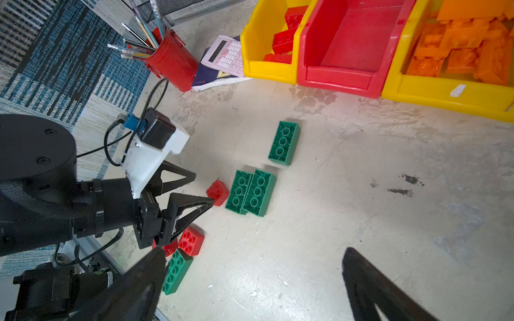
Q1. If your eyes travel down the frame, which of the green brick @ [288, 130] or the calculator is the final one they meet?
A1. The green brick.

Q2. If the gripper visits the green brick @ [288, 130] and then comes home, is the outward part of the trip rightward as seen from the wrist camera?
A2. Yes.

